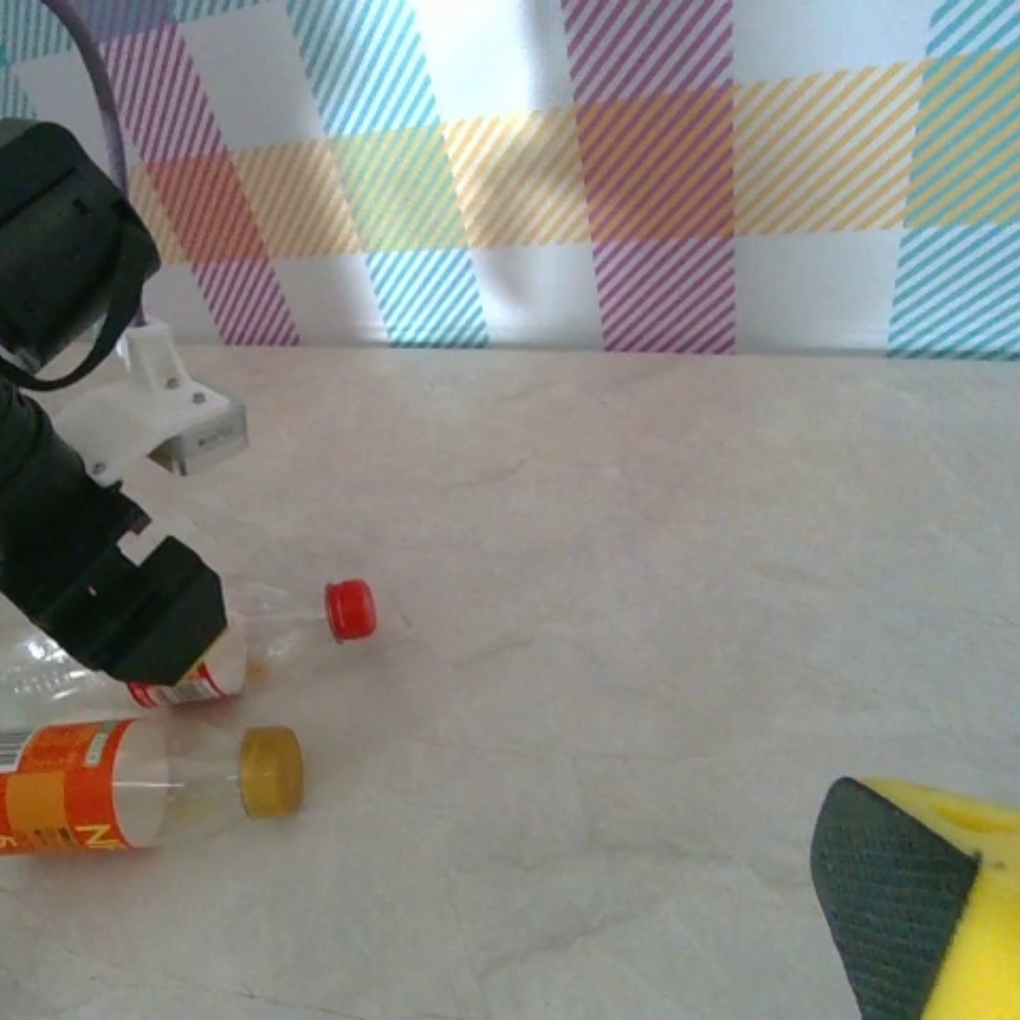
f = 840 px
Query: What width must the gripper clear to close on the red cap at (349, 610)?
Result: 0.025 meters.
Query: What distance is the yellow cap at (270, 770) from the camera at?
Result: 0.363 meters.
